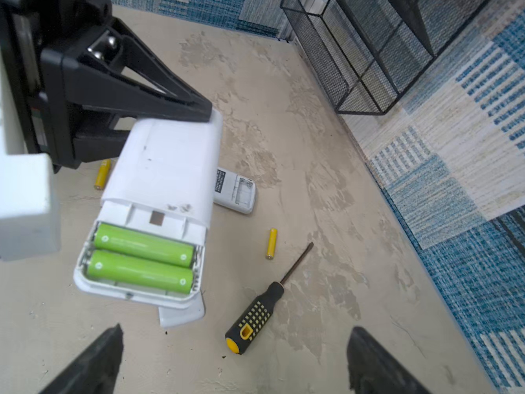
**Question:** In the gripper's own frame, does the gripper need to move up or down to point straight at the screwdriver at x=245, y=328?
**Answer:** down

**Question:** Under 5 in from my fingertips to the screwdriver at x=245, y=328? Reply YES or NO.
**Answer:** NO

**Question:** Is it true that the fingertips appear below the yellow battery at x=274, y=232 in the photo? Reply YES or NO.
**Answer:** YES

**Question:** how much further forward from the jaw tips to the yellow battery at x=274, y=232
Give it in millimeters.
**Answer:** 255 mm

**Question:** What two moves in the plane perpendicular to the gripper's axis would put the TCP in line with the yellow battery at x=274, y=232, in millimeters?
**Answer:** 60 mm to the right, 127 mm down

